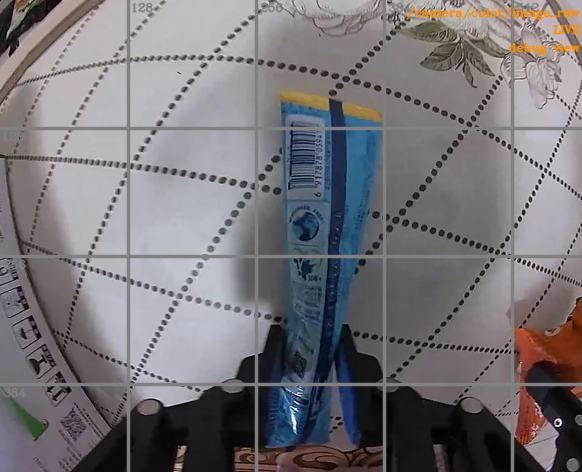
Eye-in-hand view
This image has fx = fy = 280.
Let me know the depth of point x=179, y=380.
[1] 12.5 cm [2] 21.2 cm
1
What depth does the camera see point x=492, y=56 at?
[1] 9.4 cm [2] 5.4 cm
1
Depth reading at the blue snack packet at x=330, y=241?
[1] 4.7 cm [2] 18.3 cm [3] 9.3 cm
3
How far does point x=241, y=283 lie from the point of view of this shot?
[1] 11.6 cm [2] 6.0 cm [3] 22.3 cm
1
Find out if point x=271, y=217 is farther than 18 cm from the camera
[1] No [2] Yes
1
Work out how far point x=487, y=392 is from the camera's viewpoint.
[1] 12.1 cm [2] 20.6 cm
1
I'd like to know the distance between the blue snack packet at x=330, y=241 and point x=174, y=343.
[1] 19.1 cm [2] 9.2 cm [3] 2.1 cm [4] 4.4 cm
2
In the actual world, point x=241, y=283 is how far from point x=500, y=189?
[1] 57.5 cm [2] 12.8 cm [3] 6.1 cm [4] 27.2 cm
2
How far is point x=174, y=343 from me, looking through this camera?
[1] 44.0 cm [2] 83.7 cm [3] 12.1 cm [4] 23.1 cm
3
